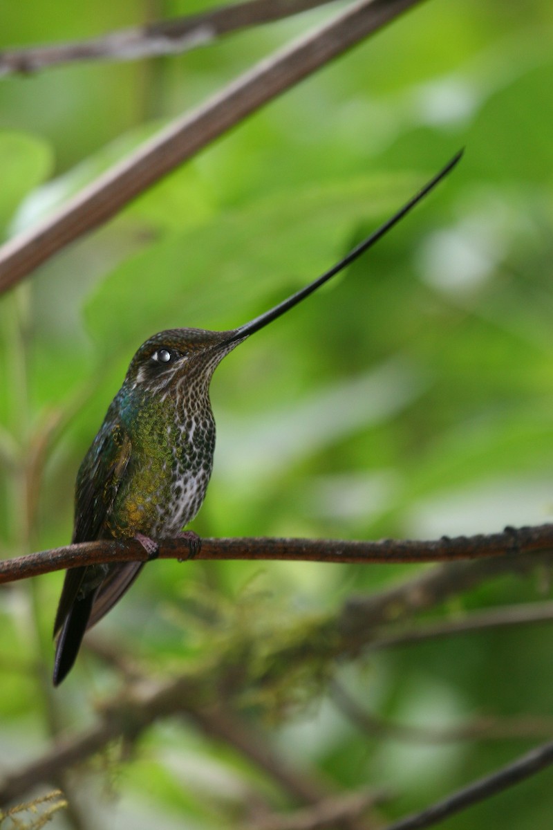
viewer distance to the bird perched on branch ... 41.1 cm
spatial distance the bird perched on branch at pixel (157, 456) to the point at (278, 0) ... 17.0 cm
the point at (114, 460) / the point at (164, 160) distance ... 10.7 cm
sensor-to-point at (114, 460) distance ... 41.3 cm
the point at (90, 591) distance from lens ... 41.2 cm
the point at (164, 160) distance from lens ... 46.3 cm
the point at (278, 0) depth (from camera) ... 48.3 cm
